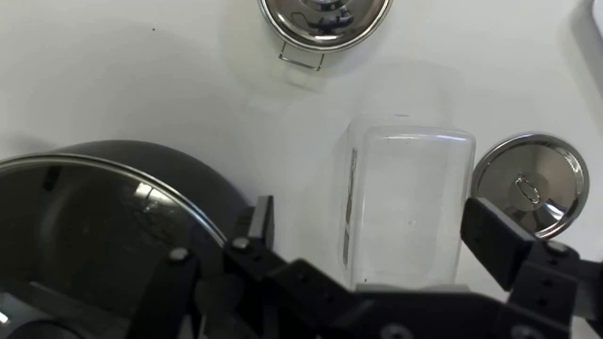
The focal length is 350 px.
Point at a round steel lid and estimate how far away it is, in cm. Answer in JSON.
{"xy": [530, 174], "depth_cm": 30.3}
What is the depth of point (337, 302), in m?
0.084
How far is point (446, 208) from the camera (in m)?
0.314
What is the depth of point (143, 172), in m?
0.219
